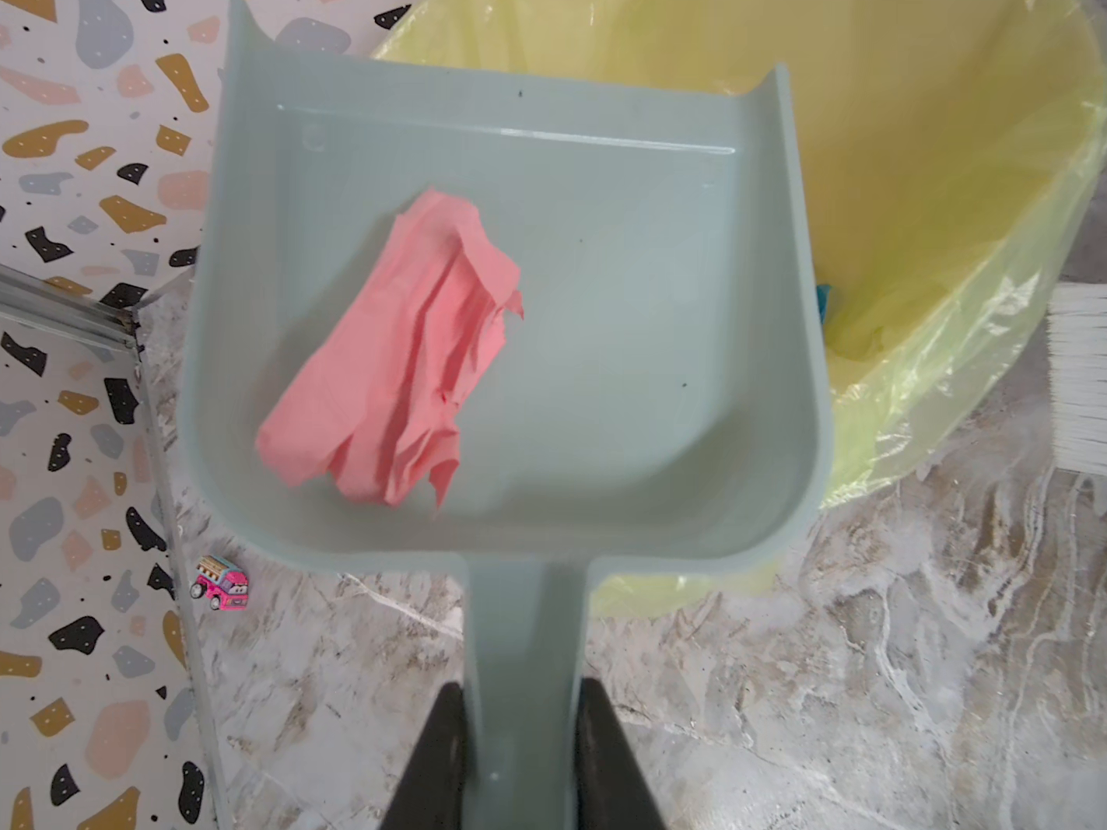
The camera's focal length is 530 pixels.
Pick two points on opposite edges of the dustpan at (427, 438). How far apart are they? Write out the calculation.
Actual size ≈ 11.4 cm
Opposite edges: (179, 406), (822, 490)
Size in pixels = √((822 - 179)² + (490 - 406)²) = 648 px
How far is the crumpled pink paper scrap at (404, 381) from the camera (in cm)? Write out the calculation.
Actual size ≈ 6.2 cm
Opposite edges: (337, 487), (493, 245)
Size in pixels = √((493 - 337)² + (487 - 245)²) = 288 px
Distance from the camera = focal length × actual size / size in pixels = 530 × 6.2 / 288 = 11.4 cm
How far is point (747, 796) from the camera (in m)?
0.352
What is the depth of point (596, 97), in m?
0.132
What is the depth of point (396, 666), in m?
0.440
